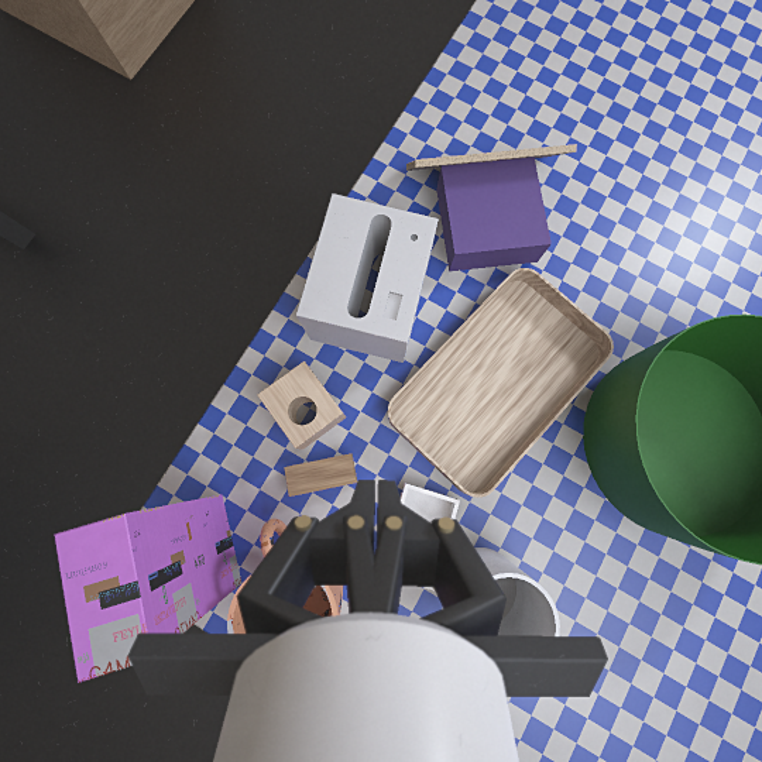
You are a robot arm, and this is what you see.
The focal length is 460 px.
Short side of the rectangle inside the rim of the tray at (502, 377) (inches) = 4.8
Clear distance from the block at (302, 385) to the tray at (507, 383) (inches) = 1.6
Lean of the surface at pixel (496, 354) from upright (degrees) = 90
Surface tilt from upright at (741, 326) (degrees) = 1
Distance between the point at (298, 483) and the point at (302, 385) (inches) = 3.6
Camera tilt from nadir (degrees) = 10
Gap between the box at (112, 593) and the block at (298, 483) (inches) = 2.5
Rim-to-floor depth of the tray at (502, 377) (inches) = 1.0
